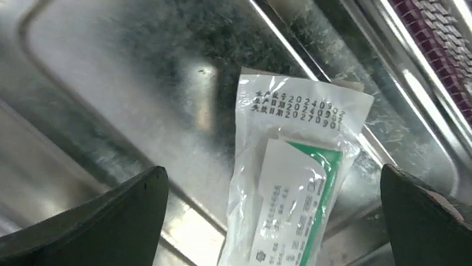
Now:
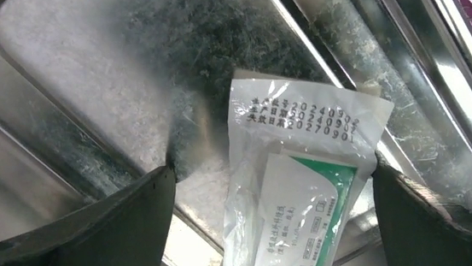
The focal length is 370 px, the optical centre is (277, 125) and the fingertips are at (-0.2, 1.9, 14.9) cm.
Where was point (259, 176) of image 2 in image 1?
[259, 159]
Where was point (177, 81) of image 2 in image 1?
[178, 79]
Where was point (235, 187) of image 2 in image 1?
[239, 168]
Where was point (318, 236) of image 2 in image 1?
[309, 213]
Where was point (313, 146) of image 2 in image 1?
[306, 133]
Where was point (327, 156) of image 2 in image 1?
[318, 142]
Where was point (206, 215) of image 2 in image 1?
[206, 196]
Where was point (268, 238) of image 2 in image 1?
[266, 215]
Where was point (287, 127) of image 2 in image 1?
[284, 116]
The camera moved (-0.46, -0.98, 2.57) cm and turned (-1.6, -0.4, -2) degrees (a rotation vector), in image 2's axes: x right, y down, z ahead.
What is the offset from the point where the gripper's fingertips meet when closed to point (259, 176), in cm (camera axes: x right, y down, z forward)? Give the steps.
In image 1: (259, 159)
Lens distortion: small
With the camera's turn undone = (259, 159) rotated by (1.6, 0.4, 2) degrees = (261, 148)
Disparity in y = 148 - 176 = -28 px
Pixels from centre = 148 - 125 = 23 px
Depth = (focal length × move down - pixels from centre × move ahead) / disparity = (370 × (-0.98) - 23 × 2.57) / (-28) = (-362.6 - 59.11) / (-28) = -421.71 / (-28) = 15.1 cm
Right of the camera = (x - centre x) × depth / focal length = (259 - 277) × 15.1 / 370 = -0.7 cm
Down from the camera = (y - centre y) × depth / focal length = (176 - 125) × 15.1 / 370 = 2.1 cm
Offset = (right, down, depth) - fingertips = (-0.7, 2.1, 15.1) - (-0.2, 1.9, 14.9) = (-0.5, 0.2, 0.2) cm
Would closing now pinch that exact spot? yes
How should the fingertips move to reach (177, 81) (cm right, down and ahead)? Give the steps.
In image 1: (178, 79)
Lens distortion: small
With the camera's turn undone = (178, 79) rotated by (1.6, 0.4, 2) degrees = (182, 65)
Disparity in y = 65 - 81 = -16 px
Pixels from centre = 65 - 125 = -60 px
Depth = (focal length × move down - pixels from centre × move ahead) / disparity = (370 × (-0.98) - (-60) × 2.57) / (-16) = (-362.6 - (-154.2)) / (-16) = -208.4 / (-16) = 13.0 cm
Right of the camera = (x - centre x) × depth / focal length = (177 - 277) × 13.0 / 370 = -3.5 cm
Down from the camera = (y - centre y) × depth / focal length = (81 - 125) × 13.0 / 370 = -1.5 cm
Offset = (right, down, depth) - fingertips = (-3.5, -1.5, 13.0) - (-0.2, 1.9, 14.9) = (-3.3, -3.4, -1.9) cm
Would closing now pinch that exact spot? no
